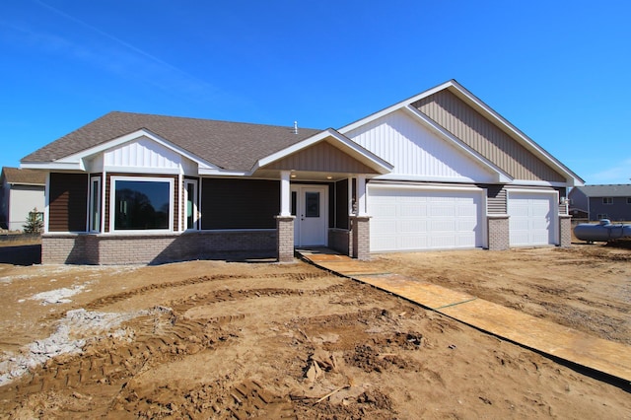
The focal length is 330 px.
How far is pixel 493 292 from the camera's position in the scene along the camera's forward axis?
7000 mm

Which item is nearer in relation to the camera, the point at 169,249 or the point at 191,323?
the point at 191,323

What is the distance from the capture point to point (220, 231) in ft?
38.5

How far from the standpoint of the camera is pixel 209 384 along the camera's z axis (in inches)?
131

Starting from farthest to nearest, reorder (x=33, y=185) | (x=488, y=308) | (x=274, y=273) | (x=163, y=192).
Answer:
(x=33, y=185)
(x=163, y=192)
(x=274, y=273)
(x=488, y=308)

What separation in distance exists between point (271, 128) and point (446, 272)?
11.8 m

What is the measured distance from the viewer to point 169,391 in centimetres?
318

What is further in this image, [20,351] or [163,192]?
[163,192]

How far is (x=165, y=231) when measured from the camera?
10.6 m

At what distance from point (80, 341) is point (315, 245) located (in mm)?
9309

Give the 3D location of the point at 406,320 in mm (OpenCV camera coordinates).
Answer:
(1423, 1730, 5145)

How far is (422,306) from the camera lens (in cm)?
579

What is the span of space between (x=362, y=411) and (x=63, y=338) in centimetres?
412

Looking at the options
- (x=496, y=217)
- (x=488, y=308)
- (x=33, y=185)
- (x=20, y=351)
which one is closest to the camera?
(x=20, y=351)

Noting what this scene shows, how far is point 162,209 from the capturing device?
10.6 m

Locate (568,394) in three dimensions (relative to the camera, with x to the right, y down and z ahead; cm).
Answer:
(247, 180, 322)

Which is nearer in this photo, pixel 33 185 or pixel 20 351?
pixel 20 351

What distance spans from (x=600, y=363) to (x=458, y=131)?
13243mm

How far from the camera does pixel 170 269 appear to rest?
358 inches

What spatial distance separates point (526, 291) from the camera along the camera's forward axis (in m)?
7.17

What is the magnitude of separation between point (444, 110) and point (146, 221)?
13.2 metres

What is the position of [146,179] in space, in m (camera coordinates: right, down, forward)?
(-5.30, -0.94, 10.34)

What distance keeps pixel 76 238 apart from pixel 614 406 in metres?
12.7
